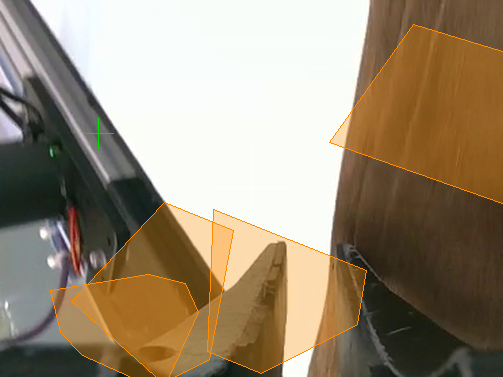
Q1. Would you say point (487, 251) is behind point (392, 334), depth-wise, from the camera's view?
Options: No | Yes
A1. Yes

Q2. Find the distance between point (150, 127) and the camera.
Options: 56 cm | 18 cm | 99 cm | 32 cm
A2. 32 cm

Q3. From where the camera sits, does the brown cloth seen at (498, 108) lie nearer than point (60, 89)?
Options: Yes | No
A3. Yes

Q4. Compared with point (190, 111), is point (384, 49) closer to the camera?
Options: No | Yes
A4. Yes

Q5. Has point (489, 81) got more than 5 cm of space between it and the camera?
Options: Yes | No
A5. Yes

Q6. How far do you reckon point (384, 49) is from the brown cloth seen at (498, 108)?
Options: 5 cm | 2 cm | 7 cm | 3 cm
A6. 3 cm

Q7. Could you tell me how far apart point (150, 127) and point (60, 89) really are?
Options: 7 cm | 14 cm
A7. 14 cm

